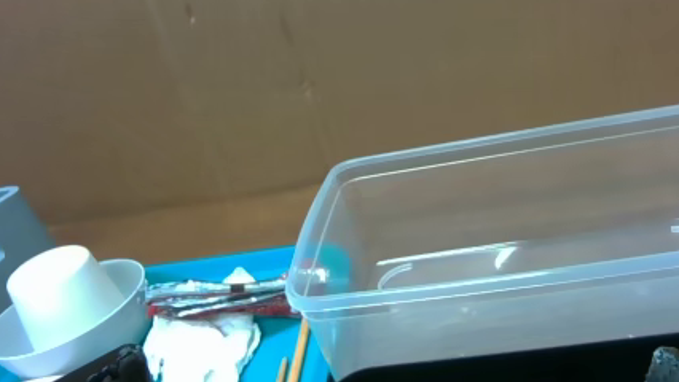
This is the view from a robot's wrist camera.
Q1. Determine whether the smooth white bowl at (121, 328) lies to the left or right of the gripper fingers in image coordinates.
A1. left

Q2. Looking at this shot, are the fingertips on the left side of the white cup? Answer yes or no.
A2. no

